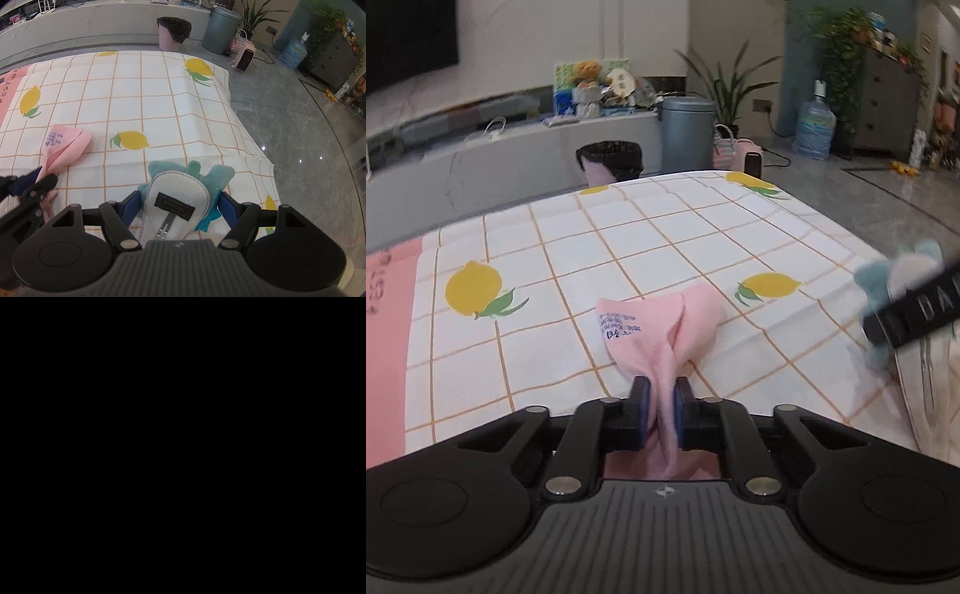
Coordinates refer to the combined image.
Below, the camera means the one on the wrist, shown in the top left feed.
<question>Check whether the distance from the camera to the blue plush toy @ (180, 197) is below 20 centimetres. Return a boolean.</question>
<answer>true</answer>
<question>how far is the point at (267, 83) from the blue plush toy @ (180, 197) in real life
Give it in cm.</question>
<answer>142.8 centimetres</answer>
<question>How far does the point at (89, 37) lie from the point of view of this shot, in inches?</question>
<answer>40.7 inches</answer>
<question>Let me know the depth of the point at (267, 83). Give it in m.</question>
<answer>1.192 metres</answer>
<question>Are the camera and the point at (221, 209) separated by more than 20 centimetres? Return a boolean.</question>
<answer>false</answer>
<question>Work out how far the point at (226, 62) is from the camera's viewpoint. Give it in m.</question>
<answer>1.176 metres</answer>
